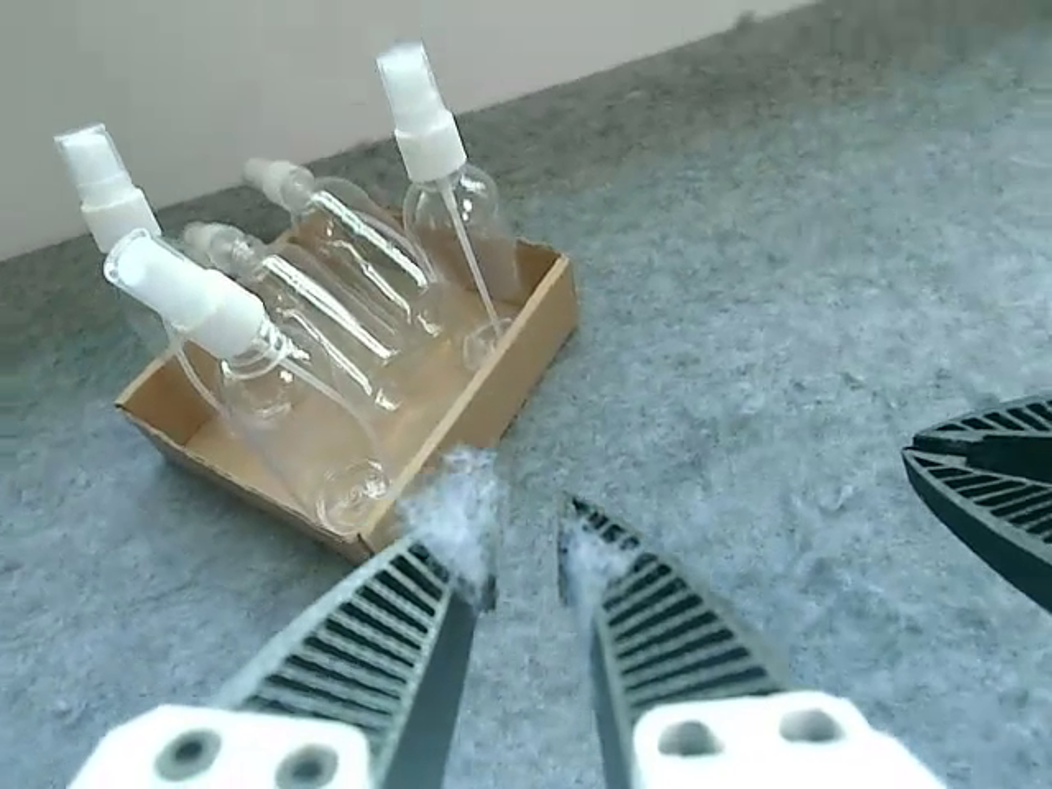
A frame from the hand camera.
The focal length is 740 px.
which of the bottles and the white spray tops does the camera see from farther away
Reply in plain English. Of the bottles and the white spray tops, the one with the larger depth is the bottles.
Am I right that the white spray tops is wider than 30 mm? No
